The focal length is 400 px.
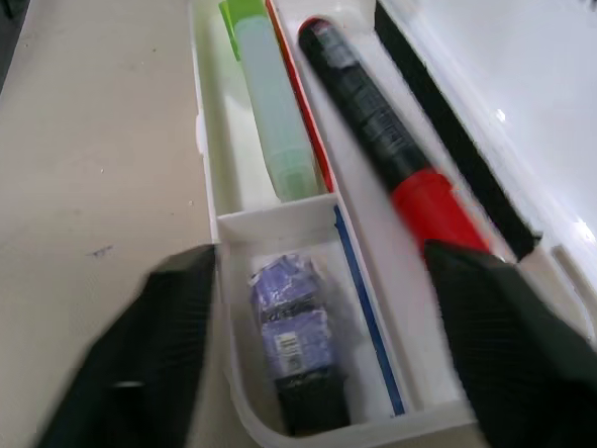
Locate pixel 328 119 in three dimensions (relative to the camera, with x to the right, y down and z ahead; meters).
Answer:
(0.013, -0.043, 0.165)

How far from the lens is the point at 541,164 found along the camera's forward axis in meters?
0.137

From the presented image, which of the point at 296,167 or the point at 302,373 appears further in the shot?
the point at 296,167

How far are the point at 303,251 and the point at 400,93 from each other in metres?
0.087

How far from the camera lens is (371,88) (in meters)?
0.153

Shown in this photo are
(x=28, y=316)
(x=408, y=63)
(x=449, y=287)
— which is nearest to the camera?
(x=449, y=287)

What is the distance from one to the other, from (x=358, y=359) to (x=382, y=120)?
3.27 inches

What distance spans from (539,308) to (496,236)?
0.246 feet

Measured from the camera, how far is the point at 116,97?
185 mm

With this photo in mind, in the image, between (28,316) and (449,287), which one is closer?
(449,287)

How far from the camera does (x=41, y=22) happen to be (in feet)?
0.712

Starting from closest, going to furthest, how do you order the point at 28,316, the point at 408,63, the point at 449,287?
the point at 449,287, the point at 28,316, the point at 408,63

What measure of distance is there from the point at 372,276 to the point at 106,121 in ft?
0.442

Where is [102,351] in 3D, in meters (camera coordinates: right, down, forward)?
(-0.033, 0.021, 0.065)

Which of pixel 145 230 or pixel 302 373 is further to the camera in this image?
pixel 145 230

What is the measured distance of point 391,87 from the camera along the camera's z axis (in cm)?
17.4

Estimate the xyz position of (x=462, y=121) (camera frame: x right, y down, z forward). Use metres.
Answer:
(0.062, -0.038, 0.150)

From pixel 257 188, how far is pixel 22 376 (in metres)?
0.096

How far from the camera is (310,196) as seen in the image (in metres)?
0.131

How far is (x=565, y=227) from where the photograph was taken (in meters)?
0.127

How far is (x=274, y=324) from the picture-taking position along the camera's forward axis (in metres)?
0.100

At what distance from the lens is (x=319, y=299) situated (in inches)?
4.04
